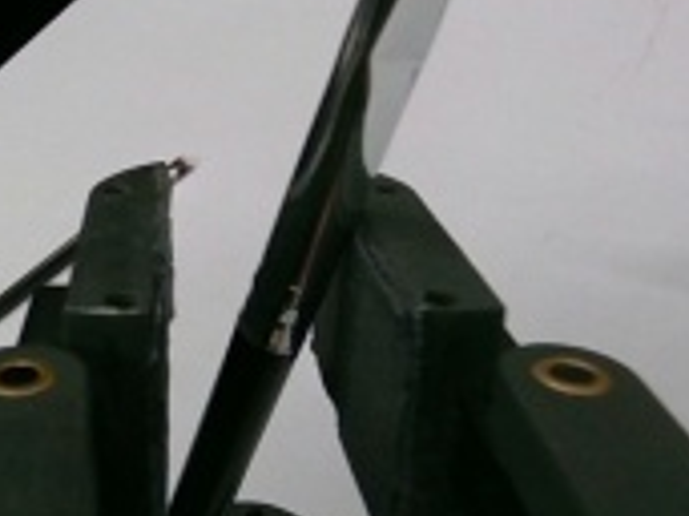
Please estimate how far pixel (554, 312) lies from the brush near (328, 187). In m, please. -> Estimated: 0.202 metres.
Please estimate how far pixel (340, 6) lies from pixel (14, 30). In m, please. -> Estimated: 1.064 metres.
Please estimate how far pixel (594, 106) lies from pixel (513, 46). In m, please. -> Estimated: 0.052 metres.
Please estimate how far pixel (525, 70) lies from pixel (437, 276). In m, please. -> Estimated: 0.273 metres.
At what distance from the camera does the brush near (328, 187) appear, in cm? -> About 7.1 centimetres from the camera.
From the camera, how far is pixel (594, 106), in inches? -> Pixel (594, 106) sits about 12.4 inches away.
